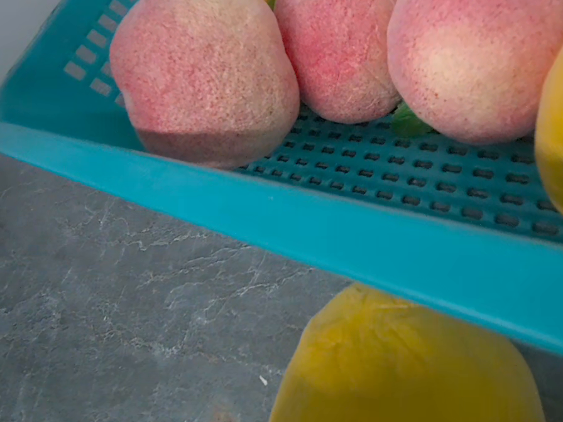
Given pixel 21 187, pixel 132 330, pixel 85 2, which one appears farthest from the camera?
pixel 21 187

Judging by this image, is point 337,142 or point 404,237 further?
point 337,142

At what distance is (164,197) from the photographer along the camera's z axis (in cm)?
11.7

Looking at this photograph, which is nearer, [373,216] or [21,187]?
[373,216]

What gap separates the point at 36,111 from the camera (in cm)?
24.6

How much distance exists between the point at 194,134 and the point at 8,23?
0.584 m

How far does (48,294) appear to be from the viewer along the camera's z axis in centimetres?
35.7

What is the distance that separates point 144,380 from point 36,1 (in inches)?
22.83

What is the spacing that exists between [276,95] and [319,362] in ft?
0.345

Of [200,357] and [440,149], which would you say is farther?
[200,357]

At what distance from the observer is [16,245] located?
0.426 meters

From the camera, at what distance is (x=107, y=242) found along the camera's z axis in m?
0.341

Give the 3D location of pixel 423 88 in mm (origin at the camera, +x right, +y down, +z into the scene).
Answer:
(49, -40, 138)

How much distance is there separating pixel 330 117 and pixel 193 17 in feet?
0.234

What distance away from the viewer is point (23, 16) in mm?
638

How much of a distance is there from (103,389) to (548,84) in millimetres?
271

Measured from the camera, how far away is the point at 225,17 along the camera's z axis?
0.167 metres

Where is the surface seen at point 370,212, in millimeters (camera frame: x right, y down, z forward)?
(16, 0, 74)

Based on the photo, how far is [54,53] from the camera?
25.4cm

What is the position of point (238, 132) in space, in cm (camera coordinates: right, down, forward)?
(-1.6, -3.0, 17.8)

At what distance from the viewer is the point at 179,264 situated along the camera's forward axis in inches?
11.05

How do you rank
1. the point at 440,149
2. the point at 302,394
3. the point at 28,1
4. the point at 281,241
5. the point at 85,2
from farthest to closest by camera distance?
the point at 28,1
the point at 85,2
the point at 440,149
the point at 302,394
the point at 281,241
